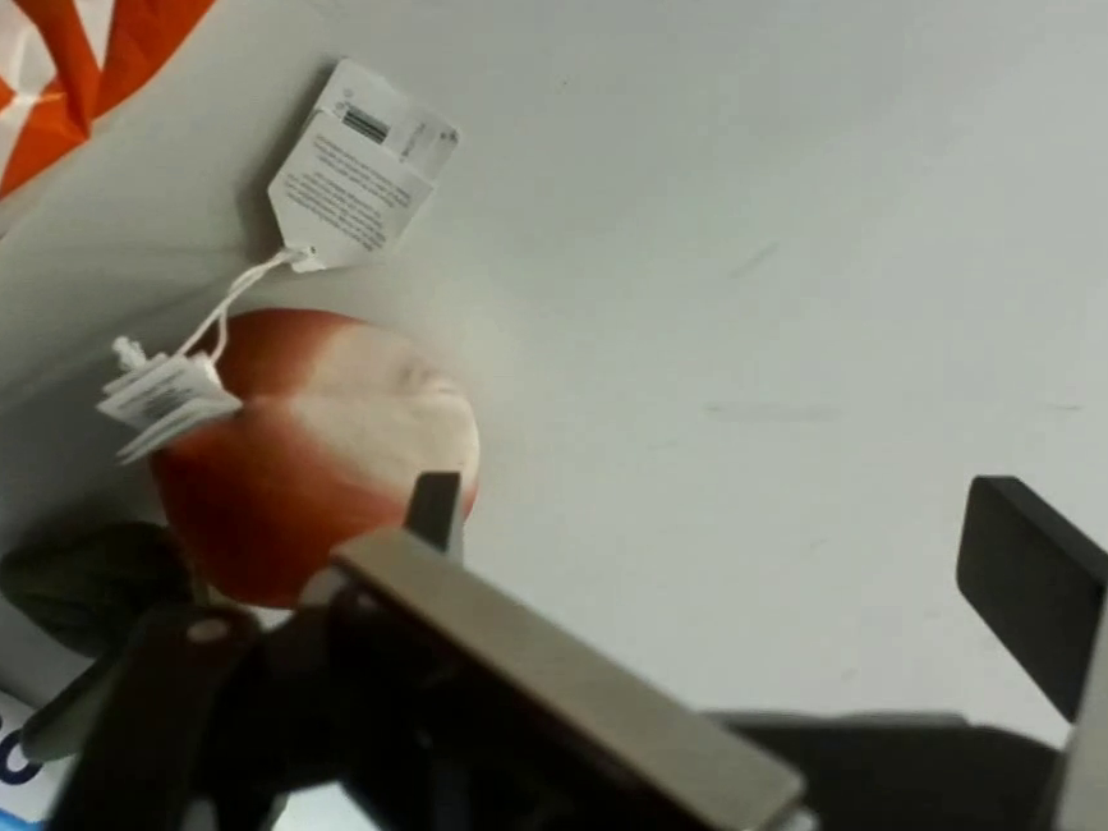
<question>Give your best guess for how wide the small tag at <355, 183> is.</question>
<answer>Roughly 3.2cm.</answer>
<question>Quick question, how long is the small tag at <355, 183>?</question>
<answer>Roughly 5.3cm.</answer>
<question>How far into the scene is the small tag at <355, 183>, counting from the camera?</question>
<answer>Roughly 23.1cm.</answer>
